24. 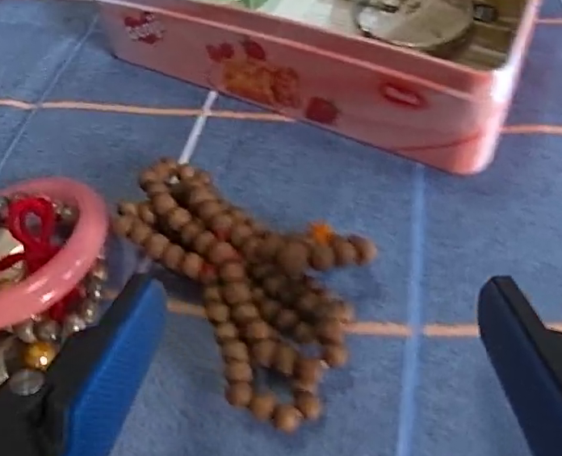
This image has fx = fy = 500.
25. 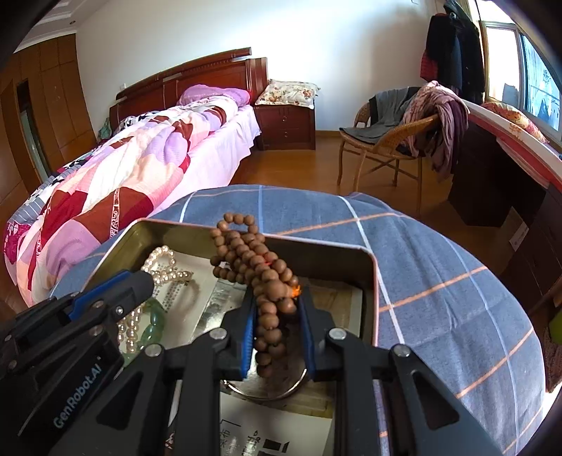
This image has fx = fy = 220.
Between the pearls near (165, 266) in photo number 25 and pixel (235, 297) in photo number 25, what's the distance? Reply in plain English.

I get 7.4 cm.

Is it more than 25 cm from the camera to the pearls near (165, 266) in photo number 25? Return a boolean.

False

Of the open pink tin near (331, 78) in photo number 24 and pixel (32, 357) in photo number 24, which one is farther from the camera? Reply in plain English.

Looks like the open pink tin near (331, 78) in photo number 24.

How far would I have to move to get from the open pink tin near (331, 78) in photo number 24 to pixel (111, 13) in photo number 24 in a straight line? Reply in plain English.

Straight line: 11.7 cm.

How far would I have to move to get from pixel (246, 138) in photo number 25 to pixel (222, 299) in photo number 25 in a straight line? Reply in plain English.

About 155.7 cm apart.

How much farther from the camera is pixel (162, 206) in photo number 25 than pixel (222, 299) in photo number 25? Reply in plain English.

Approximately 47.9 cm.

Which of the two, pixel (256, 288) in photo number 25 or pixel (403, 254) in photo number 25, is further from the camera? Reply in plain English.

pixel (403, 254) in photo number 25

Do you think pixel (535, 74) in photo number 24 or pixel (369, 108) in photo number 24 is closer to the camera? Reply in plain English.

That would be pixel (369, 108) in photo number 24.

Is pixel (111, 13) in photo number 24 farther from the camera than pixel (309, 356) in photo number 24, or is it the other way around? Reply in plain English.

My answer is pixel (111, 13) in photo number 24.

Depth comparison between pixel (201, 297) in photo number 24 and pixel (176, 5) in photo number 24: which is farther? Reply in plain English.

Pixel (176, 5) in photo number 24 sits farther back.

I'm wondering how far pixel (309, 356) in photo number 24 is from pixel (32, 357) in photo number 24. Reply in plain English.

My estimate is 8.8 cm.

